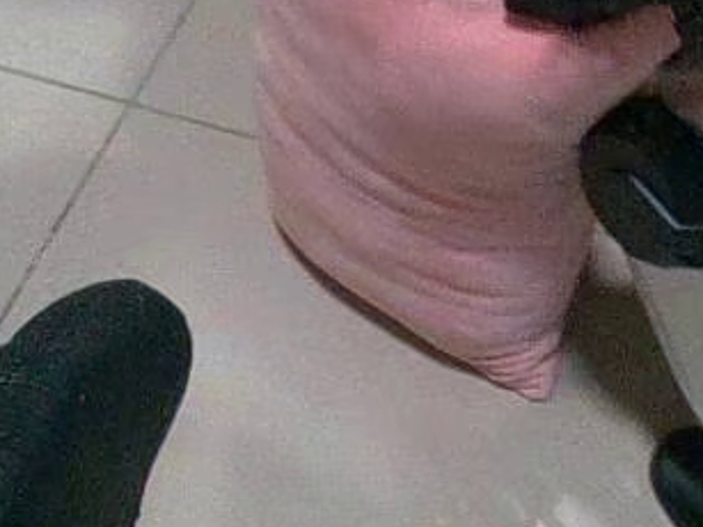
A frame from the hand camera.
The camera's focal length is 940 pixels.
The camera sees the surface at [314, 299] at a depth of 72 centimetres.
The camera sees the surface at [504, 292] at a depth of 63 centimetres.
The camera sees the surface at [520, 30] at a depth of 44 centimetres.
The camera sees the surface at [209, 209] at a depth of 76 centimetres.
The camera sees the surface at [358, 239] at a depth of 67 centimetres.
The camera sees the surface at [383, 138] at a depth of 56 centimetres.
In this image, the depth of the surface at [436, 37] is roughly 48 centimetres.
